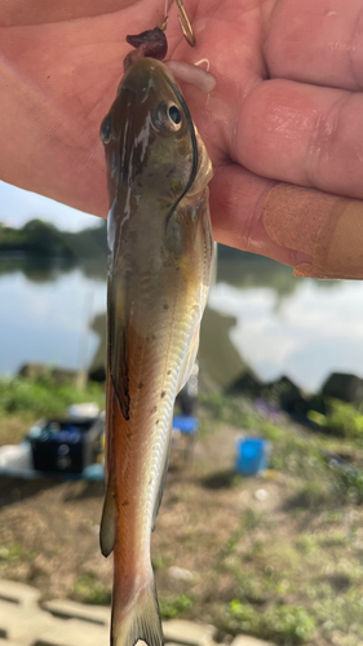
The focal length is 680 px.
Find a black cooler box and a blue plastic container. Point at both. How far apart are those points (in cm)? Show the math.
Black cooler box: pixel (66, 445), depth: about 359.8 cm
Blue plastic container: pixel (252, 455), depth: about 373.7 cm
Difference in the image plane: about 99.9 cm
Depth difference = 373.7 - 359.8 = 13.9 cm
Total distance = sqrt(difference in the image plane^2 + depth difference^2) = sqrt(99.9^2 + 13.9^2) = 100.9 cm
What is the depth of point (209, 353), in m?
5.012
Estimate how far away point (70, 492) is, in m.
3.607
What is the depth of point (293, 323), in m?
4.808
